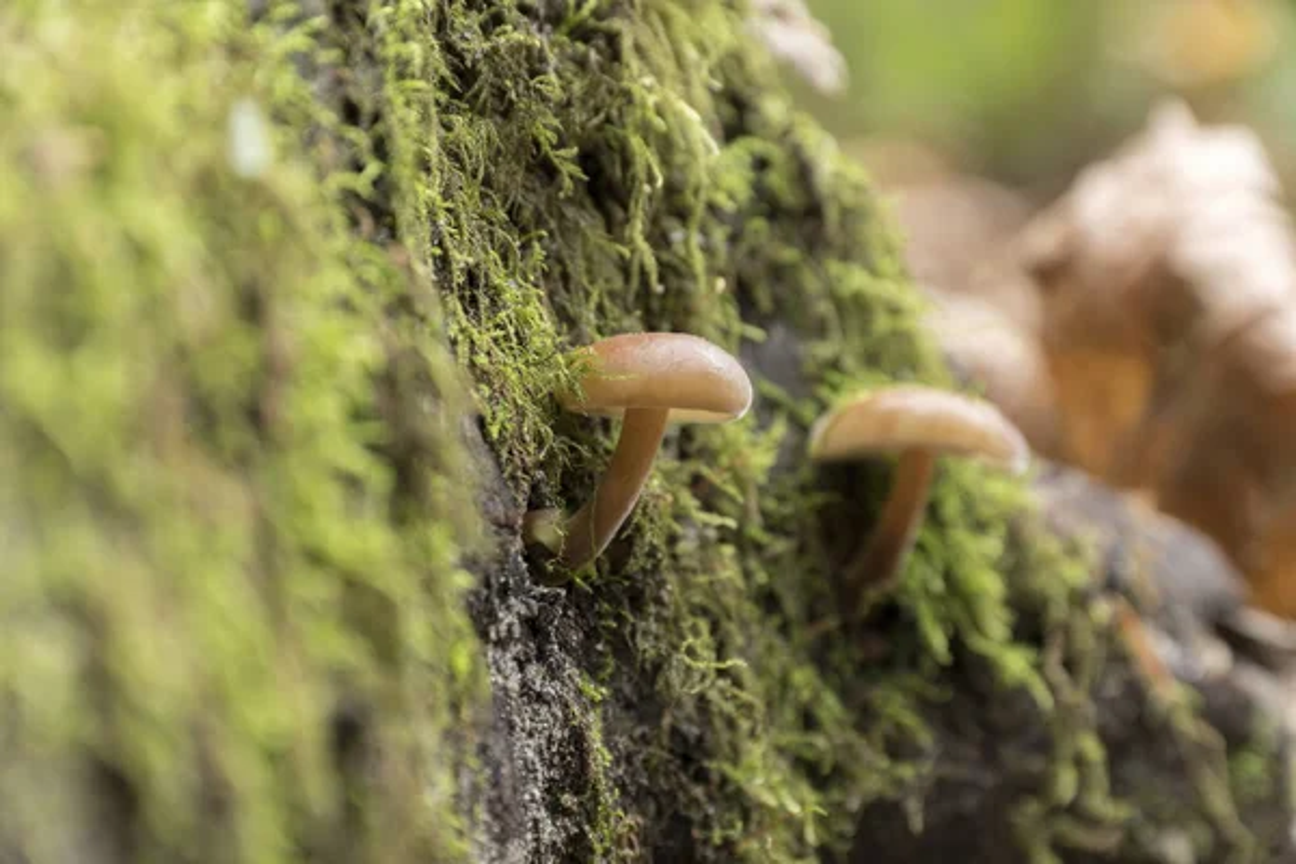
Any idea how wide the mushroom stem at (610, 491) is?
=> That'd be about 0.5 cm.
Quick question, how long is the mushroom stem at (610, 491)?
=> About 2.3 cm.
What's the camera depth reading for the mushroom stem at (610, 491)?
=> Approximately 22.3 cm.
